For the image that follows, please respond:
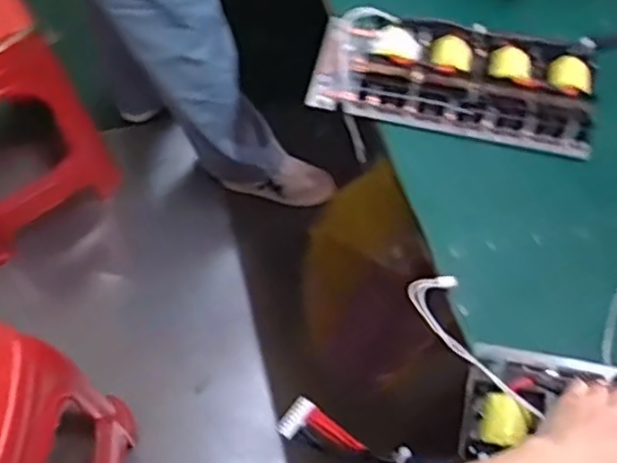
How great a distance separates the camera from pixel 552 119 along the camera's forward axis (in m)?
0.73

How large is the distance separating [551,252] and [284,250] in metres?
0.91

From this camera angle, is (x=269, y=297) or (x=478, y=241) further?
(x=269, y=297)

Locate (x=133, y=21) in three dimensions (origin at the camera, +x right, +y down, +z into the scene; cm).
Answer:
(-30.6, -36.7, 122.8)

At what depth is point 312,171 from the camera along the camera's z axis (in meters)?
1.58

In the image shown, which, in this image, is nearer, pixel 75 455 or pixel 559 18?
pixel 559 18

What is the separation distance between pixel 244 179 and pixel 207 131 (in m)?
0.19

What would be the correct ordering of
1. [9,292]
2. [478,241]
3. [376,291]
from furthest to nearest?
[9,292]
[376,291]
[478,241]

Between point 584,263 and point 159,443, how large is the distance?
2.854 feet

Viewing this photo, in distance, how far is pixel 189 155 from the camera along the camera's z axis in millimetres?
1603

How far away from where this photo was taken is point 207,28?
121.5cm

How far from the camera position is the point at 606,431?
477 mm

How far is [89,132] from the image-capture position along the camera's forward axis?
1377 millimetres

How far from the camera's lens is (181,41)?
122.4 centimetres

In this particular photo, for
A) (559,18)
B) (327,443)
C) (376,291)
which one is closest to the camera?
(327,443)

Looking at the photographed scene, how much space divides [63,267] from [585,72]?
122.7 cm

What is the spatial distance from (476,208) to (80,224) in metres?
1.12

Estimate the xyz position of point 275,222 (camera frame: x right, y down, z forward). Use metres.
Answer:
(-0.073, -0.019, 1.538)

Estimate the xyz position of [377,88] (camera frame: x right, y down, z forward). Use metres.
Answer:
(0.071, -0.148, 0.736)

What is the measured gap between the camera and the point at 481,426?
543 millimetres

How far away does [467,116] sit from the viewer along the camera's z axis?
2.427 ft

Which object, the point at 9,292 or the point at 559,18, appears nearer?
the point at 559,18

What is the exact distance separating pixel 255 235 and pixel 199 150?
23.2 centimetres
